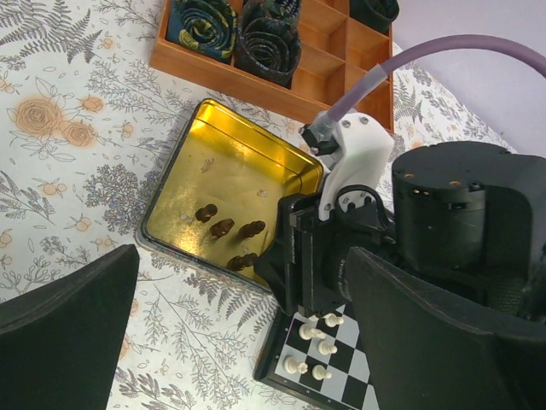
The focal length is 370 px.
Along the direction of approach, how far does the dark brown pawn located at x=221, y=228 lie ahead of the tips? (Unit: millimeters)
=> 160 millimeters
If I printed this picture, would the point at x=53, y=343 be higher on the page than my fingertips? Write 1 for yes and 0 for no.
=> 0
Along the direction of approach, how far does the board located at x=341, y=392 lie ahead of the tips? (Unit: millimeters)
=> 29 millimeters
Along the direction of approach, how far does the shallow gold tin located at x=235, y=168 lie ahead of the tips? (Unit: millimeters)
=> 247 millimeters
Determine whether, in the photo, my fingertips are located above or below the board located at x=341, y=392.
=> above
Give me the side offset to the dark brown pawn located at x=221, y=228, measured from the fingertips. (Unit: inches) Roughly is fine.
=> left: 1 inch
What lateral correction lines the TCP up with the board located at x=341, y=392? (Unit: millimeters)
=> right: 111 millimeters
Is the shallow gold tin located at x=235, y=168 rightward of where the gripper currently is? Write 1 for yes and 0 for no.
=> 0
